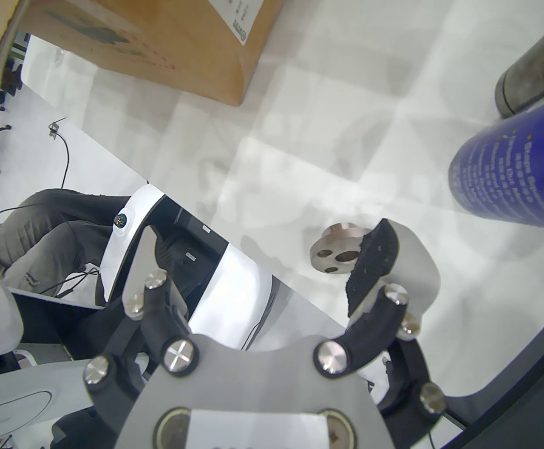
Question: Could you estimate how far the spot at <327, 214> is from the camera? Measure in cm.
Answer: 18.1

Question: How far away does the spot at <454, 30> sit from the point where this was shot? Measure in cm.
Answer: 13.3

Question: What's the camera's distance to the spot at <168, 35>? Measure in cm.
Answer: 11.7

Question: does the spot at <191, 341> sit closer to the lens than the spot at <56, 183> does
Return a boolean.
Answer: true

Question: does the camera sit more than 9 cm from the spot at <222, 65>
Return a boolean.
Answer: true

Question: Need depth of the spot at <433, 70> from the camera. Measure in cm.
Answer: 14.2

